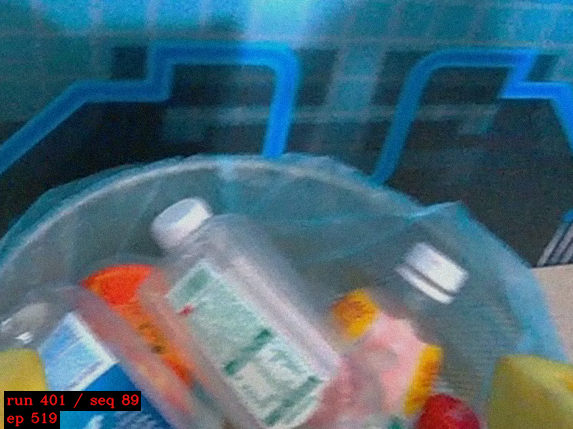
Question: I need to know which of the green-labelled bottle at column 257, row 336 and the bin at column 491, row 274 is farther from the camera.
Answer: The bin is further away.

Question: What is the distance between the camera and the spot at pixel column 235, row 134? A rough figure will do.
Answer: About 50 cm.

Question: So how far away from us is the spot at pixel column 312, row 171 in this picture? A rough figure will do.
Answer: Depth: 35 cm.

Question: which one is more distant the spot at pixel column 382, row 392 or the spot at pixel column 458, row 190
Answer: It's the spot at pixel column 458, row 190.

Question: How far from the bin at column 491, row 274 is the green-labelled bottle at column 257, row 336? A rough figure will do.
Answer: About 12 cm, straight-line.

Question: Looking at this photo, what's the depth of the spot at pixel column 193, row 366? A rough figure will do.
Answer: The depth is 26 cm.

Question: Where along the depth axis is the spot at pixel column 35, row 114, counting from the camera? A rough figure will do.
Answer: Close to 43 cm.

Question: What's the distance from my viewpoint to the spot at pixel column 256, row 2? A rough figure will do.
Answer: That's 42 cm.

